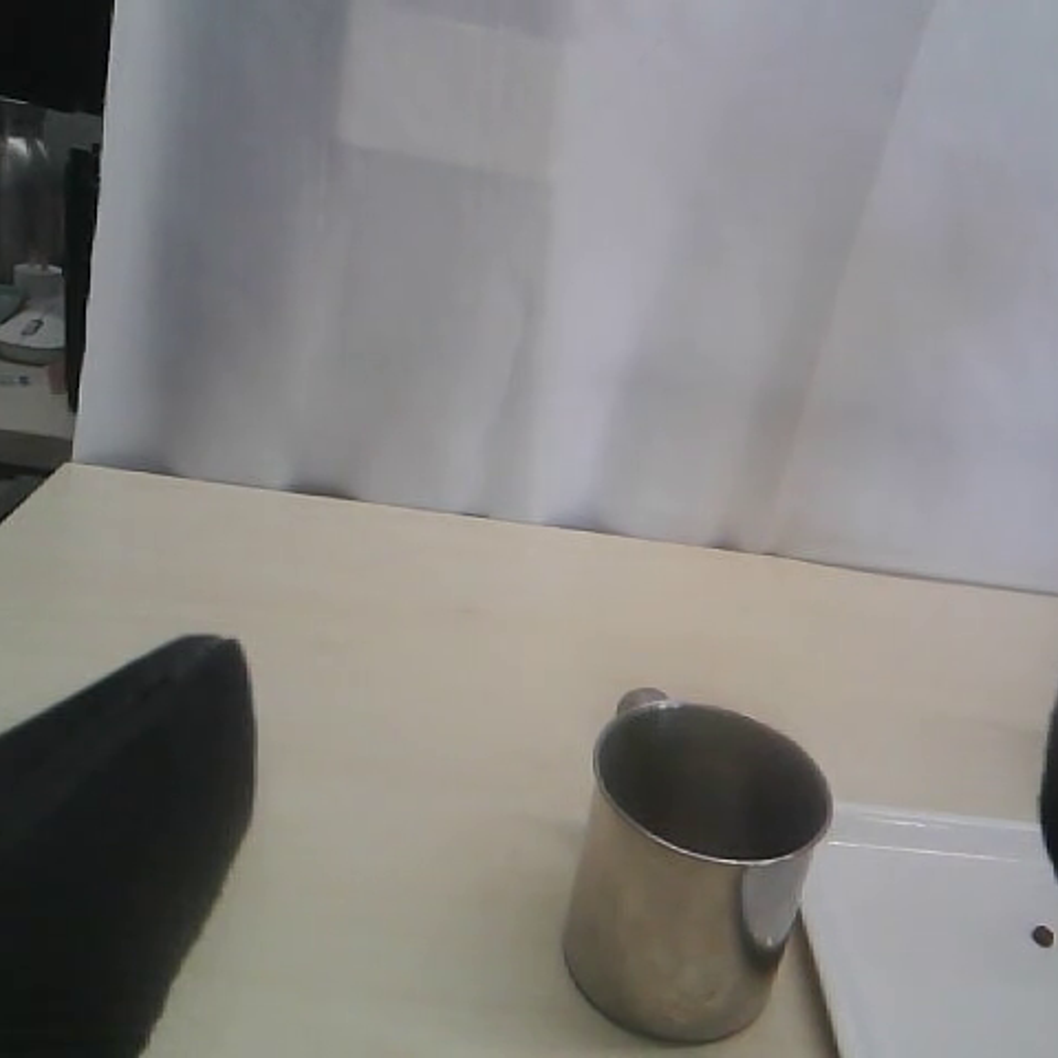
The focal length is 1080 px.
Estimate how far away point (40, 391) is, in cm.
79.2
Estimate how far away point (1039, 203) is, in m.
0.661
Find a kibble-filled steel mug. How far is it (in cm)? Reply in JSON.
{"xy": [713, 810], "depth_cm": 40.8}
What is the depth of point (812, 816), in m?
0.367
